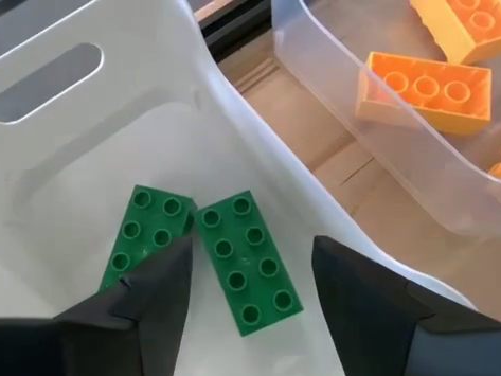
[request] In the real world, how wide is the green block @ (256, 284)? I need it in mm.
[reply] About 31 mm.
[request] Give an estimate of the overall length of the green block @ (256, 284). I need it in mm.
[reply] About 63 mm.
